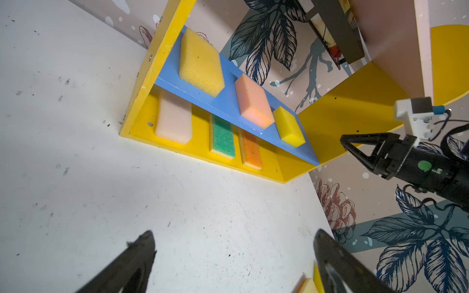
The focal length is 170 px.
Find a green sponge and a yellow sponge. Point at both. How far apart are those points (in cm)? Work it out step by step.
Green sponge: pixel (222, 141), depth ~ 42.8 cm
Yellow sponge: pixel (289, 129), depth ~ 38.6 cm
Gap across the image ~ 16.1 cm
Depth gap = 42.8 - 38.6 = 4.2 cm
Total distance = sqrt(gap across the image**2 + depth gap**2) = sqrt(16.1**2 + 4.2**2) = 16.6 cm
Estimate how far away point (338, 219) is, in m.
0.721
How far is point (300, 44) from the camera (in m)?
0.557
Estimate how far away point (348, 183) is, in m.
0.730
